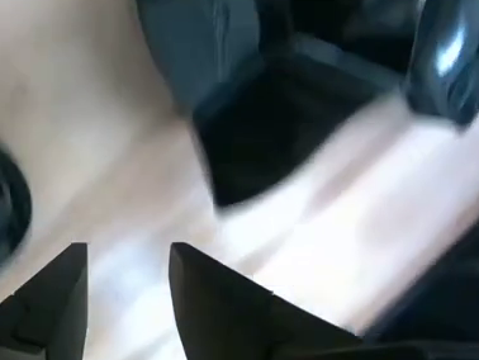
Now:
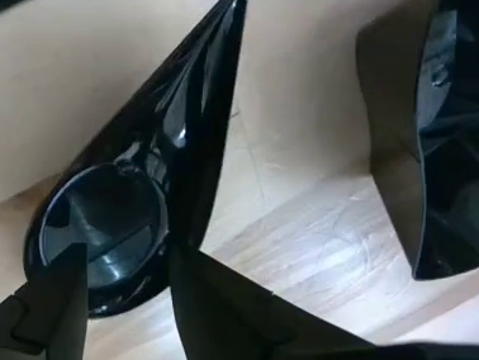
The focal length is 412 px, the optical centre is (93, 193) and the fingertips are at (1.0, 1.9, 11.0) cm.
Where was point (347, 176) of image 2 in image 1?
[164, 128]
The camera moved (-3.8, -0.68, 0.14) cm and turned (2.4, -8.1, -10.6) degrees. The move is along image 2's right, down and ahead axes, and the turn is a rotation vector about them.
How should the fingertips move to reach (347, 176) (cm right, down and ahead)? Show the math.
Match in image 1: (164, 128)
Lens distortion: small
Without the rotation = (164, 128) rotated by (-2.4, 8.1, 10.6) degrees = (235, 164)
Parallax in x = 235 - 347 = -112 px
Pixels from centre = 235 - 93 = 142 px
Depth = (focal length * move right - pixels from centre * move ahead) / parallax = (412 * (-3.8) - 142 * 0.14) / (-112) = (-1565.6 - 19.88) / (-112) = -1585.48 / (-112) = 14.2 cm
Right of the camera = (x - centre x) * depth / focal length = (347 - 93) * 14.2 / 412 = 8.8 cm
Down from the camera = (y - centre y) * depth / focal length = (176 - 193) * 14.2 / 412 = -0.6 cm
Offset = (right, down, depth) - fingertips = (8.8, -0.6, 14.2) - (1.0, 1.9, 11.0) = (7.8, -2.5, 3.2) cm
If I closed now, would that point be between the fingertips? no
